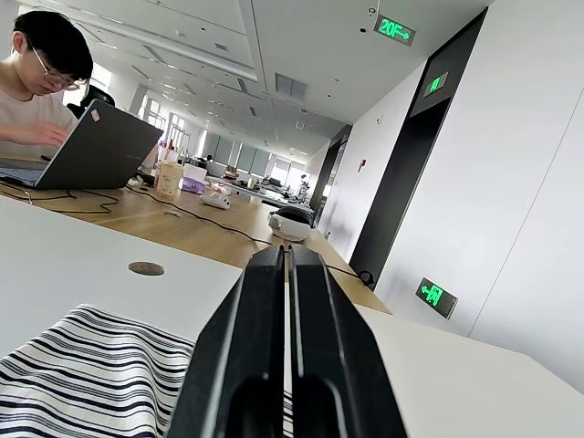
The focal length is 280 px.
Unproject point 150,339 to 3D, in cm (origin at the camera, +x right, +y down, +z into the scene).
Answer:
(-13.1, 9.7, 26.0)

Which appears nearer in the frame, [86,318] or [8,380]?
[8,380]

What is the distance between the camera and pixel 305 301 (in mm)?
67

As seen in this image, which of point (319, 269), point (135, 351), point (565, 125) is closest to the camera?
point (319, 269)

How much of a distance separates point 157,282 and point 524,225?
4.590 ft

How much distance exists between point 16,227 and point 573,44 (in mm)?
1938

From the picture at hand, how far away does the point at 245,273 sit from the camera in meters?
0.076

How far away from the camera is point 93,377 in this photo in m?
0.204

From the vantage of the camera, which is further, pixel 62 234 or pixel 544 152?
pixel 544 152

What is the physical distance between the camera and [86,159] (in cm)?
67.1

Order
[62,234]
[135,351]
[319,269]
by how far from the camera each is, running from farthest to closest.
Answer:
[62,234], [135,351], [319,269]

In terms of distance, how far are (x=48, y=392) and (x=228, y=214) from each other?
0.895 m

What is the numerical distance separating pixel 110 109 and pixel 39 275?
0.473 metres

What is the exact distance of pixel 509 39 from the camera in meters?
1.550

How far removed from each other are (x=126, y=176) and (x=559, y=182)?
1.557 m

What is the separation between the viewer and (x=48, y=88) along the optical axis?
814mm

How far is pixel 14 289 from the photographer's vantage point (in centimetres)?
26.9

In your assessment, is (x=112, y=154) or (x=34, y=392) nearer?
(x=34, y=392)

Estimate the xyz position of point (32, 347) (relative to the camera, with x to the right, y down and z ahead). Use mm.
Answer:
(-198, 85, 210)

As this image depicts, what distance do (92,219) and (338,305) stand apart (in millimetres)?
619

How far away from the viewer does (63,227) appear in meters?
0.447

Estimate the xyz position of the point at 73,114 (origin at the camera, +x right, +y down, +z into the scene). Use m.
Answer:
(-0.838, -0.471, 1.066)

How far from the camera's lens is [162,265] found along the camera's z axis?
0.433 m
